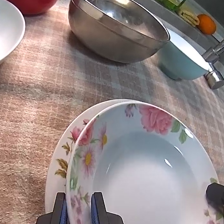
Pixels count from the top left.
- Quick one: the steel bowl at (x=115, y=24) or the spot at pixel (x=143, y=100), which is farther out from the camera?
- The spot at pixel (x=143, y=100).
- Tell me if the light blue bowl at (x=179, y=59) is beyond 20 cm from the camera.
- Yes.
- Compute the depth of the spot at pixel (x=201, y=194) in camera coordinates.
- Around 18.8 cm.
